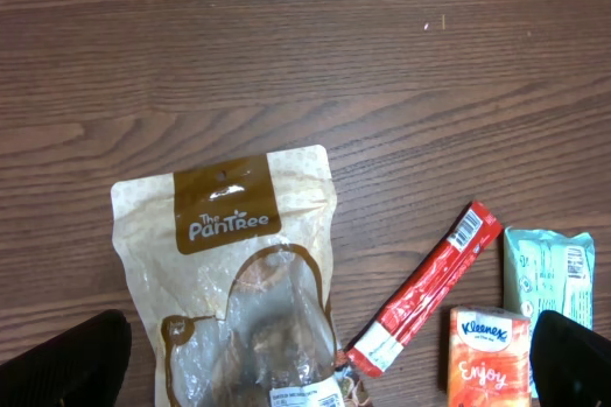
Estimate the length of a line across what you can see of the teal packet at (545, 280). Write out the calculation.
Physical size ≈ 7.2 cm
Edge pixels: (504, 280), (592, 282)
Size in pixels = sqrt((592 - 504)^2 + (282 - 280)^2) = 88 px
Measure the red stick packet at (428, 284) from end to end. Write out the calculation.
Physical size ≈ 15.8 cm
Edge pixels: (359, 368), (489, 212)
Size in pixels = sqrt((489 - 359)^2 + (368 - 212)^2) = 203 px
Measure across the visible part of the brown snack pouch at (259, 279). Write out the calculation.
Physical size ≈ 13.9 cm
Edge pixels: (130, 288), (330, 275)
Size in pixels = sqrt((330 - 130)^2 + (288 - 275)^2) = 200 px
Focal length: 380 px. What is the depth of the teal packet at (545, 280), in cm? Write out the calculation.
Depth = focal length * physical size / size in pixels = 380 * 7.2 / 88 = 31.1 cm
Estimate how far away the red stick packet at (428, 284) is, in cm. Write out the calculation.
Depth = focal length * physical size / size in pixels = 380 * 15.8 / 203 = 29.6 cm
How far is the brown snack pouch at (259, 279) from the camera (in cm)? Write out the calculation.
Depth = focal length * physical size / size in pixels = 380 * 13.9 / 200 = 26.4 cm
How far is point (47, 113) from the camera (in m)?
0.268
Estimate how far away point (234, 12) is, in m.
0.295
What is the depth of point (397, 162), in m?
0.305
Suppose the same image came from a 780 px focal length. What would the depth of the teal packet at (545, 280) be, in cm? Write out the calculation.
Depth = focal length * physical size / size in pixels = 780 * 7.2 / 88 = 63.8 cm
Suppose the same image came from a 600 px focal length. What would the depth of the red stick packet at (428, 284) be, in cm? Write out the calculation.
Depth = focal length * physical size / size in pixels = 600 * 15.8 / 203 = 46.7 cm
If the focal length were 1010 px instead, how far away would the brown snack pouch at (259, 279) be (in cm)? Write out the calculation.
Depth = focal length * physical size / size in pixels = 1010 * 13.9 / 200 = 70.2 cm
